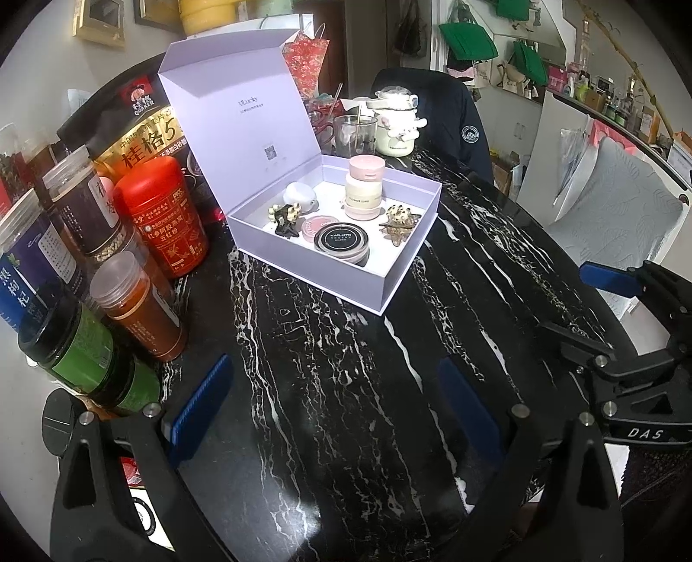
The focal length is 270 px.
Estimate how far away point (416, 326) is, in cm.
27.1
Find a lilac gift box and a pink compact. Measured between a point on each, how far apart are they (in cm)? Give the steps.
Lilac gift box: at (232, 90), depth ≈ 28.2 cm
Pink compact: at (363, 166), depth ≈ 33.1 cm
Offset across the image ≈ 21.4 cm
Depth offset = 33.1 - 28.2 = 4.9 cm
Straight-line distance = sqrt(offset across the image^2 + depth offset^2) = sqrt(21.4^2 + 4.9^2) = 22.0 cm
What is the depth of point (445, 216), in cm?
40.3
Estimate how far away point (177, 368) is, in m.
0.242
